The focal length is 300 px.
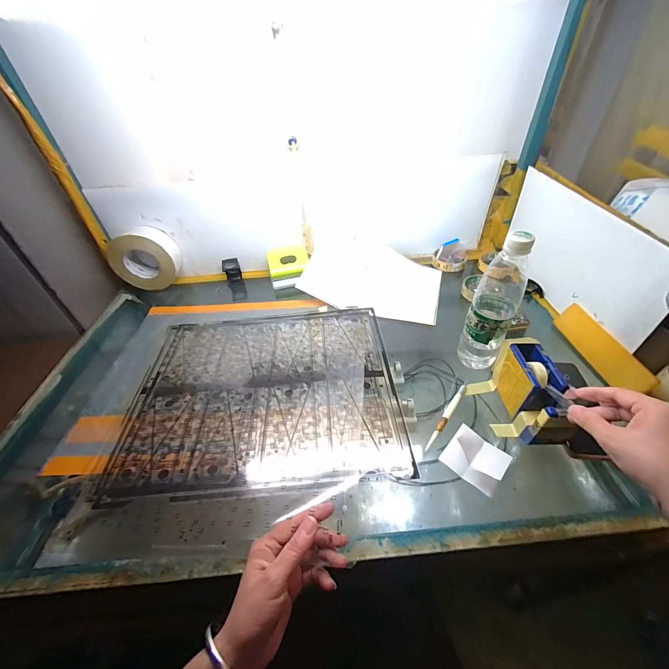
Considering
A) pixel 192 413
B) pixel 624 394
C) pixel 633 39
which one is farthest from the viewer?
pixel 633 39

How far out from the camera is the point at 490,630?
2.768 feet

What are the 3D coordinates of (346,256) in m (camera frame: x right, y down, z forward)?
(0.029, -0.180, 0.704)

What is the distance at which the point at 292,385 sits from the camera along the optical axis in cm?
51.4

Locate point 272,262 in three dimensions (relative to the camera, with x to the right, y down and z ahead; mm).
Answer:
(-147, -172, 724)

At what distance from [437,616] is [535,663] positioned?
63.6cm

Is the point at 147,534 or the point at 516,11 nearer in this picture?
the point at 147,534

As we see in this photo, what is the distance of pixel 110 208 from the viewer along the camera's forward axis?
0.70m

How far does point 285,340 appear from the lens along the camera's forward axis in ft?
1.96

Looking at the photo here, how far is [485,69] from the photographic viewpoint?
631mm

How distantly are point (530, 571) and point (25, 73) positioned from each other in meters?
1.65

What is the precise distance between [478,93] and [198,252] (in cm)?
73.7

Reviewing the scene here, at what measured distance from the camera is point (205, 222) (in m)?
0.77

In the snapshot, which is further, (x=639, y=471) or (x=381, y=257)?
(x=381, y=257)

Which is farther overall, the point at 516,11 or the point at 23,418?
the point at 516,11

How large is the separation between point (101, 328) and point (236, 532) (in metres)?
0.60

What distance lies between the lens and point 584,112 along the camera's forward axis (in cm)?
74.5

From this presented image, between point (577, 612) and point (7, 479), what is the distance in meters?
1.40

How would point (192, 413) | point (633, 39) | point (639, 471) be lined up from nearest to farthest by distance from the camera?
1. point (639, 471)
2. point (192, 413)
3. point (633, 39)

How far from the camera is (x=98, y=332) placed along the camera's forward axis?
68.6 centimetres

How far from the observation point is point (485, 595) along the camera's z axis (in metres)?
0.89

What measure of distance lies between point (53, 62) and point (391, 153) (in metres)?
0.68

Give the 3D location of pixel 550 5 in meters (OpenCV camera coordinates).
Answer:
(0.389, -0.593, 0.547)
